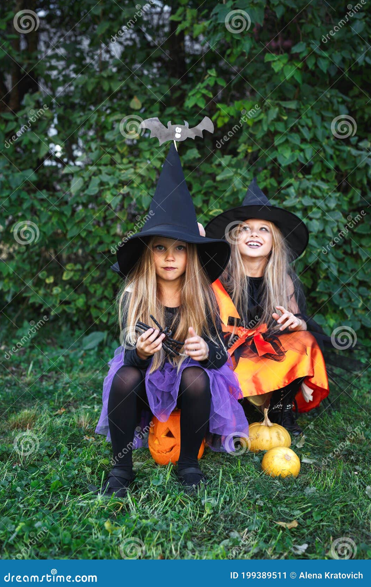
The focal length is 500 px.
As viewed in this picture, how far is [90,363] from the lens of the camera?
3.88 m

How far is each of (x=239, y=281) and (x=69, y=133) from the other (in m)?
2.21

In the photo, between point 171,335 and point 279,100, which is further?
point 279,100

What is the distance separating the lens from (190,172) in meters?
4.00

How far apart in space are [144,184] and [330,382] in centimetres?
194

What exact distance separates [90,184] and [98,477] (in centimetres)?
221

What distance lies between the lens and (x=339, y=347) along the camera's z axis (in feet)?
9.82

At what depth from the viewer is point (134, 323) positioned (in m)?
2.26

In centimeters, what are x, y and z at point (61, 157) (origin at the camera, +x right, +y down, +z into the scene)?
(-106, -116, 425)

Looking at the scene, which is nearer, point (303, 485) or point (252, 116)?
point (303, 485)

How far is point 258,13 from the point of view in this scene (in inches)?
127

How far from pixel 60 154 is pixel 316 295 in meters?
2.38

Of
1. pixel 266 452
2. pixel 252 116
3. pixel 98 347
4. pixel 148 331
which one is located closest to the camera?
pixel 148 331

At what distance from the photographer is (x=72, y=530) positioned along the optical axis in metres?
1.77

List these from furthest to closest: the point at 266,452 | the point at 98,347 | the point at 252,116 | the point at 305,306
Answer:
the point at 98,347 > the point at 252,116 > the point at 305,306 > the point at 266,452

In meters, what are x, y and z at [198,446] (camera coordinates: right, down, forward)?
(0.05, 0.66, 2.16)

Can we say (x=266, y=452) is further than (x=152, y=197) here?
No

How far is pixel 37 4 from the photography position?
4626 millimetres

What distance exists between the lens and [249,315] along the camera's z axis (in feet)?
9.06

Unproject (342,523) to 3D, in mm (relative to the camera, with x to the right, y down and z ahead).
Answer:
(590, 865, 1873)

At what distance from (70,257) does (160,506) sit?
286 centimetres

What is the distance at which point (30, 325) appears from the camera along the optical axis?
15.0 ft

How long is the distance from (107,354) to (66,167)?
1481 millimetres
